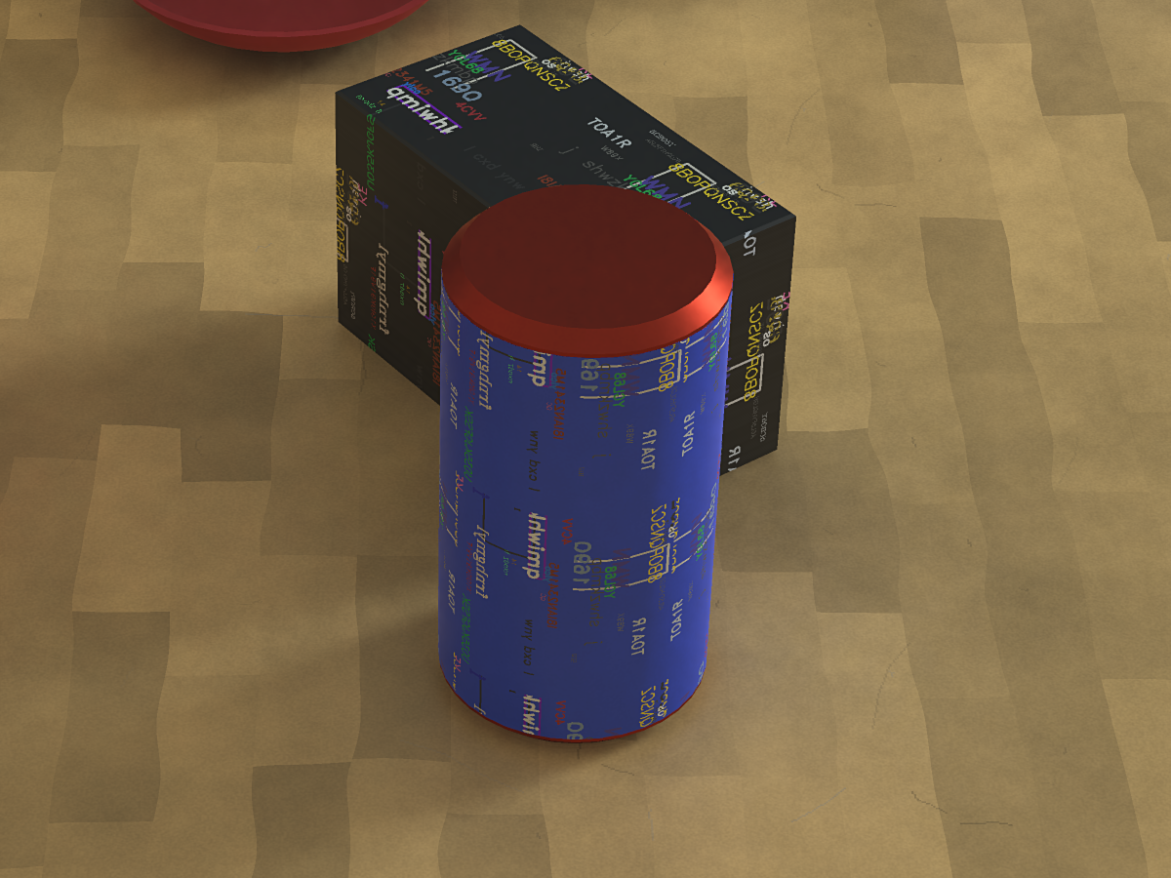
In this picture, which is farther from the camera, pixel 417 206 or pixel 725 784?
pixel 417 206

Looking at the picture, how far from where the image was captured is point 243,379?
94.0 cm

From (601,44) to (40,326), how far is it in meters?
0.23

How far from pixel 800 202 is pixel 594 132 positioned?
132mm

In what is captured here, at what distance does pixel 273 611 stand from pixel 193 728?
0.05 m

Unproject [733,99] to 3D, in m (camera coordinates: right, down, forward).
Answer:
(0.046, -0.105, 1.065)

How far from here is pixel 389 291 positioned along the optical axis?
93.2 cm

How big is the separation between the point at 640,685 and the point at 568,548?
0.05 m

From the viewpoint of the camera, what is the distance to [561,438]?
30.19 inches

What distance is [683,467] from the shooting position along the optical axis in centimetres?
78.3

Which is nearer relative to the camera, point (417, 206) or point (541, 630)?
point (541, 630)

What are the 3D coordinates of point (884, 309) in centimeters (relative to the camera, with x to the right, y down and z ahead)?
(8.5, -3.7, 97.7)

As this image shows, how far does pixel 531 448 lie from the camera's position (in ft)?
2.53

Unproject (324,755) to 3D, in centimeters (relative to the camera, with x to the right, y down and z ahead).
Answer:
(-6.2, 7.5, 82.1)

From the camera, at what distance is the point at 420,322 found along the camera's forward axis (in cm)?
92.4

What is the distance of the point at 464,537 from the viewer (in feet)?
2.63

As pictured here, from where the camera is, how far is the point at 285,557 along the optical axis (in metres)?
0.88

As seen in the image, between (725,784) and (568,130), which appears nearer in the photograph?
(725,784)

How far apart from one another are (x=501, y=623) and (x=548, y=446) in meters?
0.06

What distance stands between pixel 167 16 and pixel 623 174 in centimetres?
22.4

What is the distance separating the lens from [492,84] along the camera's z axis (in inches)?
36.26
